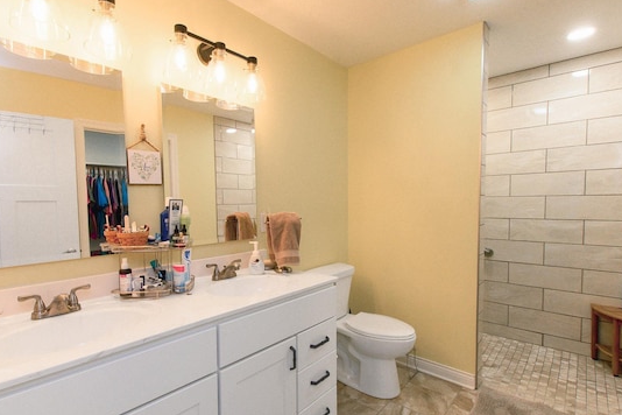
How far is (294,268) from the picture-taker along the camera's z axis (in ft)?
6.94

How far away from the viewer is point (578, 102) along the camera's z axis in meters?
2.71

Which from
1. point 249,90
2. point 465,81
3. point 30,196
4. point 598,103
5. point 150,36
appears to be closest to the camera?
point 30,196

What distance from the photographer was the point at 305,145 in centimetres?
237

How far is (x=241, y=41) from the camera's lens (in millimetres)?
1914

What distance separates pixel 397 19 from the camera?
2.10 m

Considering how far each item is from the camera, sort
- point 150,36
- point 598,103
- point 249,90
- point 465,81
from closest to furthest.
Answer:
point 150,36, point 249,90, point 465,81, point 598,103

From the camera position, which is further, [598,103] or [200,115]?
[598,103]

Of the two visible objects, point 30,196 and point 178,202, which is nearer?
point 30,196

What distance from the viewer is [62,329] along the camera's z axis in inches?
42.1

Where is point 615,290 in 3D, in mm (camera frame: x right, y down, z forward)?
(2319, 642, 2564)

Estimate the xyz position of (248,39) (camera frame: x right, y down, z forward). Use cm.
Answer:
(-39, -102, 196)

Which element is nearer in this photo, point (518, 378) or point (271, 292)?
point (271, 292)

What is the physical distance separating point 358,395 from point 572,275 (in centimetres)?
204

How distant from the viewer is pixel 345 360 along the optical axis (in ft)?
7.41

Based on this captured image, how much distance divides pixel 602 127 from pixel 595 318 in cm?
147

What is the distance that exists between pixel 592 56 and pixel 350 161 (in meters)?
2.01

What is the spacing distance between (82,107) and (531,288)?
3.48 metres

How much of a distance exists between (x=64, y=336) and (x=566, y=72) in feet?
12.2

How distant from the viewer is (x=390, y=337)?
1977 millimetres

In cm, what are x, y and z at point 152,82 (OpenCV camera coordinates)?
(-77, -60, 150)

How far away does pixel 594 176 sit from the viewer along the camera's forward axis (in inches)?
104

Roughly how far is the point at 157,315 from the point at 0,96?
3.18 feet
